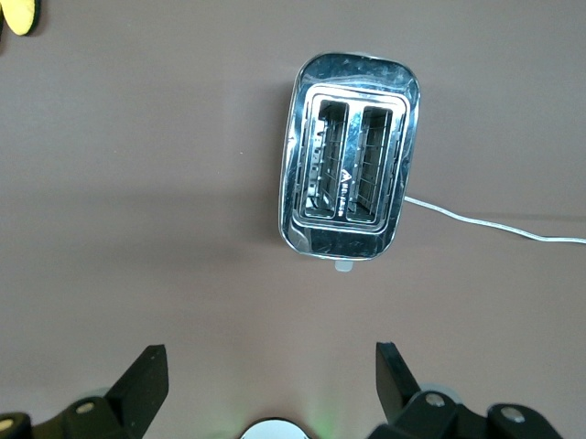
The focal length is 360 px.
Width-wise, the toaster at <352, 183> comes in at 15 cm.
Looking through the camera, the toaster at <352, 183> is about 43 cm away.
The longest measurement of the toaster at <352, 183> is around 24 cm.
